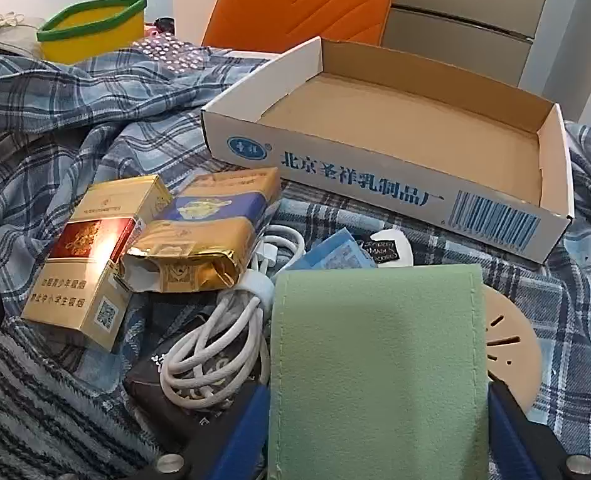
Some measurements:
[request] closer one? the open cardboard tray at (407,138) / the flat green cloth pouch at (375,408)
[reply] the flat green cloth pouch
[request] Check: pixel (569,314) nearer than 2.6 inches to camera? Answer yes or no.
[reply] no
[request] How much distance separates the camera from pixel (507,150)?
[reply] ~279 millimeters
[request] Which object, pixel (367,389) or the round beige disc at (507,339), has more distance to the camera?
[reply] the round beige disc at (507,339)
